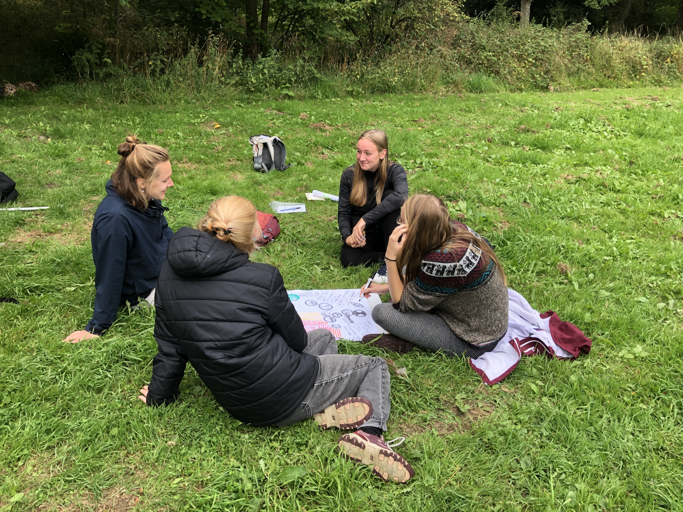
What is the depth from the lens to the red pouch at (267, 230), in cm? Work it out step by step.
Opposite edges: (259, 210), (260, 246)
Physical span parallel to the image plane ≈ 37.5 cm
Span in the image = √((260 - 259)² + (246 - 210)²) = 36 px
Focal length ≈ 450 px
Distance = focal length · physical span / span in the image = 450 · 37.5 / 36 = 468.8 cm
